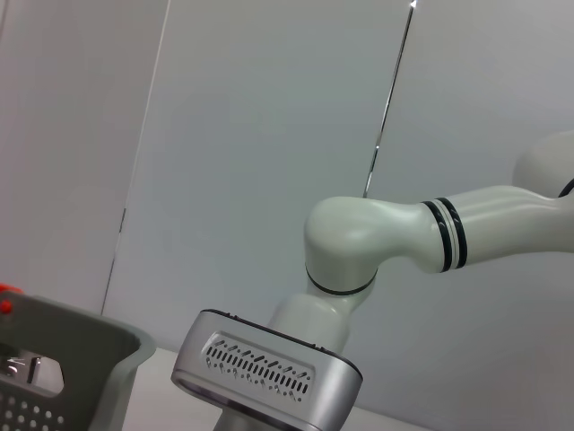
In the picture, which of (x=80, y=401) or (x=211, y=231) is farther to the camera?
(x=211, y=231)

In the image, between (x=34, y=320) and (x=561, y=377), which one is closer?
(x=34, y=320)

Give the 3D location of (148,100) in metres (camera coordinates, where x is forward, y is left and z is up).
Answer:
(0.901, 0.218, 0.196)

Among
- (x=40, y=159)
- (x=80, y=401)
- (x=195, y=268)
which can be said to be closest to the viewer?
(x=80, y=401)

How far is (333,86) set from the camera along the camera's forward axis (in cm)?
85.8

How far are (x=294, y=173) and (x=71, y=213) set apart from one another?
1.104 ft

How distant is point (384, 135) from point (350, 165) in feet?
0.228

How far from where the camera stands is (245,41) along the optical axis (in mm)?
875

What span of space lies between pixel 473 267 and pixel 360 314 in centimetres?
18.6

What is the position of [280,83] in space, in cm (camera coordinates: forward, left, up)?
(87.0, 0.1, 21.7)

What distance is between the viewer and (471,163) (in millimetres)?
831

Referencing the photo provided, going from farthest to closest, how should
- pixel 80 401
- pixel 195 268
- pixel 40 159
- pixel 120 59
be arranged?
pixel 195 268 > pixel 120 59 > pixel 40 159 > pixel 80 401

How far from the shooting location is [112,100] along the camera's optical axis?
0.792 metres

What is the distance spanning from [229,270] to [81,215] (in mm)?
244

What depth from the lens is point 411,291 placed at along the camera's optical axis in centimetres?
84.7

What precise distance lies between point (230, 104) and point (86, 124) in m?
0.238

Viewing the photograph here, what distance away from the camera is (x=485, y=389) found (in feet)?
2.725

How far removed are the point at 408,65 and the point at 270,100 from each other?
0.718ft

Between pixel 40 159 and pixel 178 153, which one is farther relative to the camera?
pixel 178 153

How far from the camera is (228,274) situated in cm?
88.8

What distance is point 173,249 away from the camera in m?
0.902

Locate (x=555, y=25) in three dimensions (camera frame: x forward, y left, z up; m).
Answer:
(0.808, -0.402, 0.284)

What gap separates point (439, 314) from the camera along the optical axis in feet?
2.759
